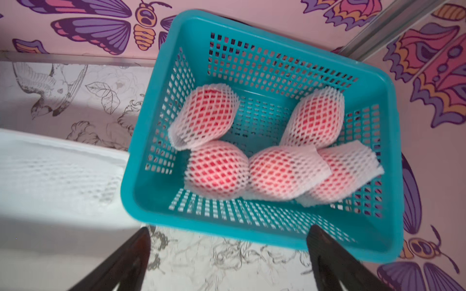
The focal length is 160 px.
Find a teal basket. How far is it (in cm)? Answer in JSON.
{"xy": [214, 50], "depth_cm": 26.2}
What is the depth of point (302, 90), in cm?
30.9
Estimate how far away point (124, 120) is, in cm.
28.6
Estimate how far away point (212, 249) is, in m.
0.270
